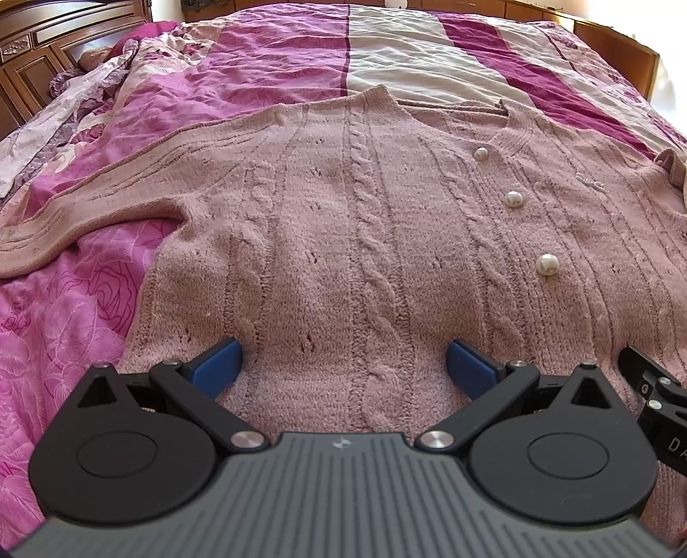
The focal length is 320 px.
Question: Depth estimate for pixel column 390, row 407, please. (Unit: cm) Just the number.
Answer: 11.7

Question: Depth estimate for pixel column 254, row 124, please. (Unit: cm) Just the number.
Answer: 30.9

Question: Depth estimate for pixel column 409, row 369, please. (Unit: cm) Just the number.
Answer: 12.8

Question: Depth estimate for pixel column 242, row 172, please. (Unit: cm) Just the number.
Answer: 23.7

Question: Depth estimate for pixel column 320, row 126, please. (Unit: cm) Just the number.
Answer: 29.7

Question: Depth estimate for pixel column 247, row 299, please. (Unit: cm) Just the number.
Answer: 15.4

